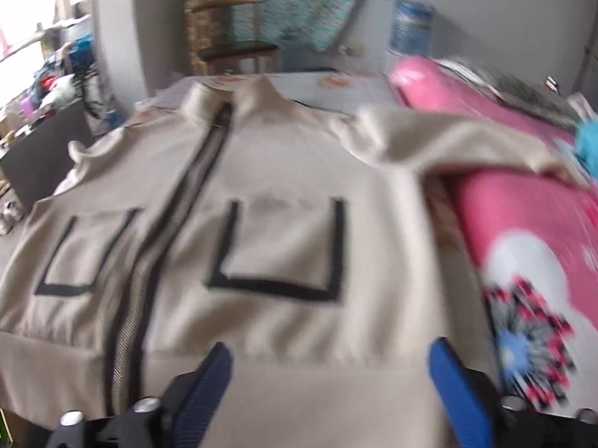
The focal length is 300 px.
Does the width of the patch pocket at 279,248 exceed 2.1 inches? Return a boolean.
True

camera to the patch pocket at 279,248 distance pls
9.8 inches.

Of the beige garment at 330,398 and the pink blanket at 554,236, which lies nearer to the camera?
The beige garment.

